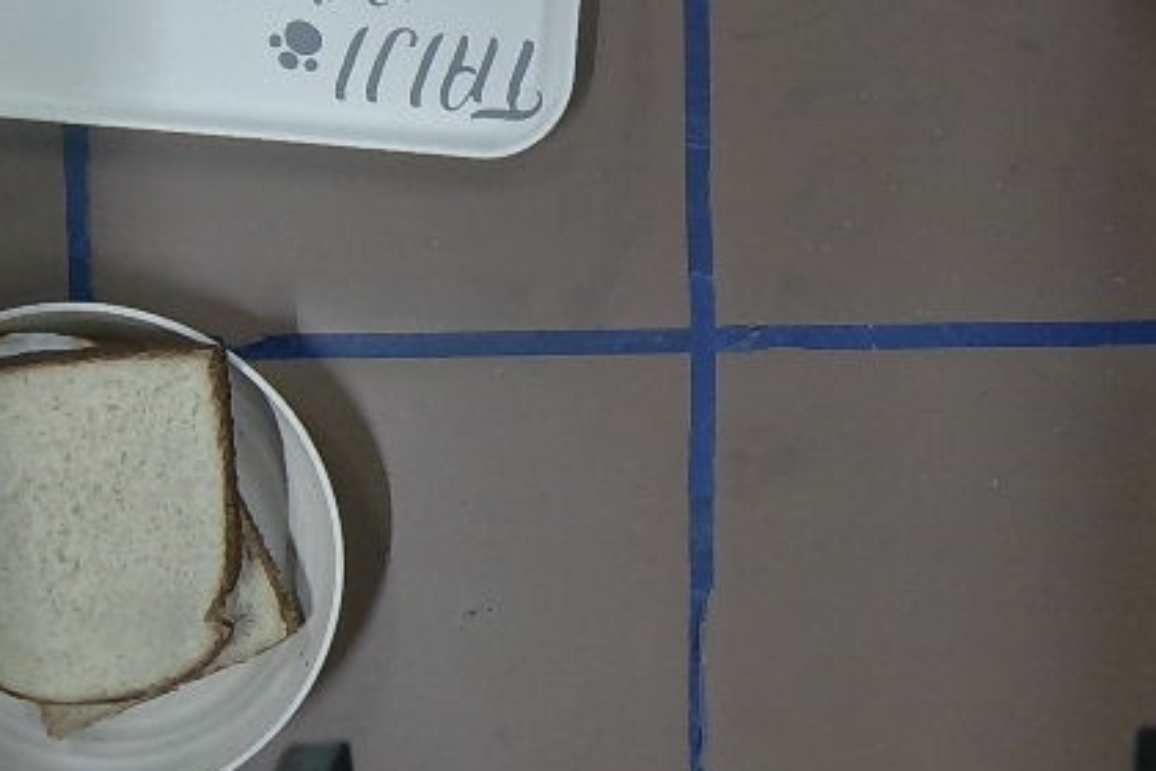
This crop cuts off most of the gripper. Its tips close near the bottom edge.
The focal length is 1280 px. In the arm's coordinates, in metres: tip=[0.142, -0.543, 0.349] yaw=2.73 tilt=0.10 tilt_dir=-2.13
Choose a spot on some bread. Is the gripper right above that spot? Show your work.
Bread: at (81, 480)
Going straight down, the gripper lands at: (663, 434)
Offset right in the picture ≈ -0.214 m
Offset up in the picture ≈ -0.007 m
Picture right, in the arm's axes = (cos(yaw), sin(yaw)) = (cos(2.73), sin(2.73)) = (-0.916, 0.400)
Picture up, in the arm's axes = (-sin(yaw), cos(yaw)) = (-0.400, -0.916)
Move = offset right * picture right + offset up * picture up = -0.214 * (-0.916, 0.400) + (-0.007) * (-0.400, -0.916) = (0.199, -0.079) m
New position = tip + move = (0.142, -0.543) + (0.199, -0.079) = (0.341, -0.622) m
Distance to move = sqrt(0.199^2 + (-0.079)^2) = 0.214 m
Lined up (within 0.02 m)? 0.214 >= 0.02, so no
